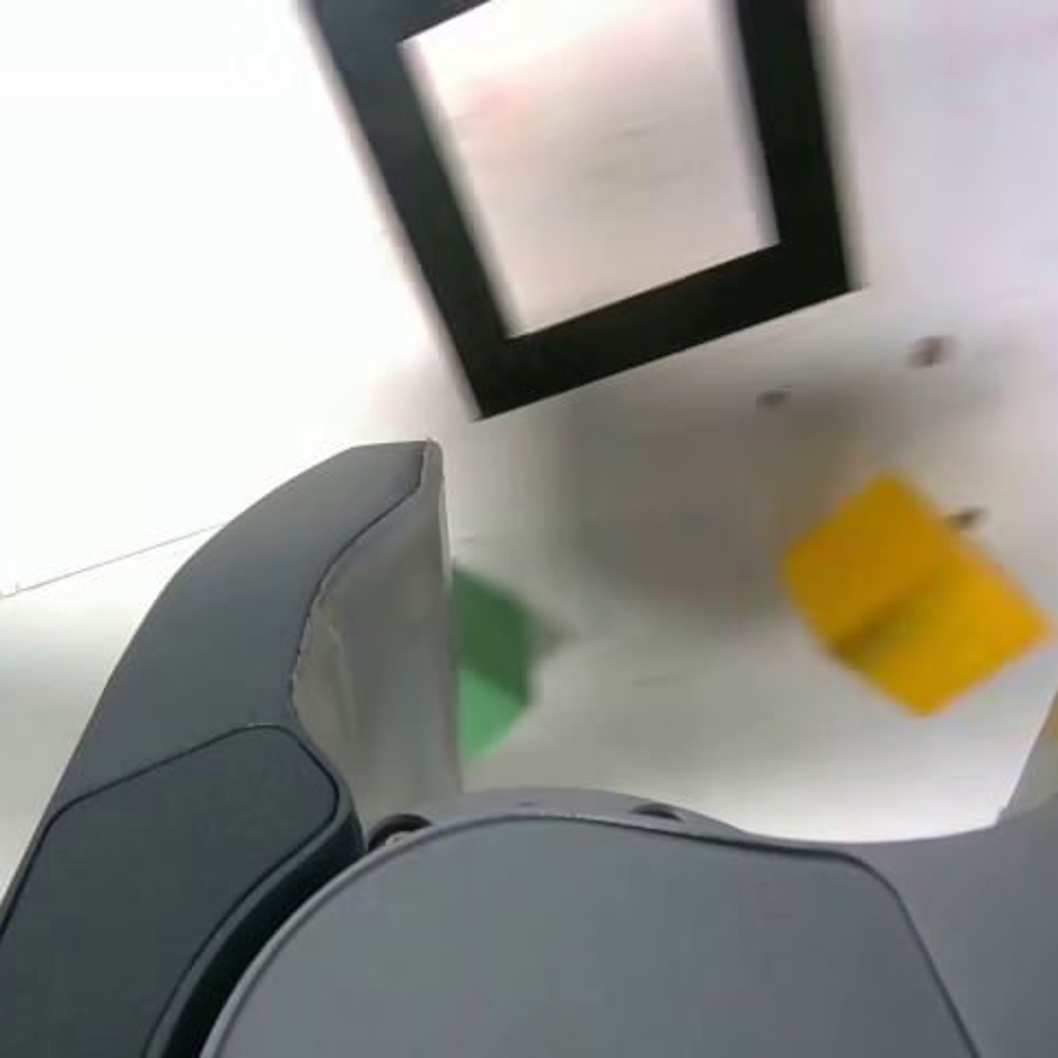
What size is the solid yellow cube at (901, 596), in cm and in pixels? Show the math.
Physical span ≈ 5.5 cm
Opposite edges: (826, 521), (983, 678)
Span in pixels = √((983 − 826)² + (678 − 521)²) = 222 px
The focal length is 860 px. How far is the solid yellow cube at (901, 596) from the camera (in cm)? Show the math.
Depth = focal length × physical span ÷ span in pixels = 860 × 5.5 ÷ 222 = 21.3 cm
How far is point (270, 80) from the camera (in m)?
0.183
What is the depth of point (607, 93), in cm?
18.2
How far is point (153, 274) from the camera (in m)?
0.208
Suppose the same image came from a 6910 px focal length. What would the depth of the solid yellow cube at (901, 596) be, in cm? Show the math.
Depth = focal length × physical span ÷ span in pixels = 6910 × 5.5 ÷ 222 = 171.2 cm
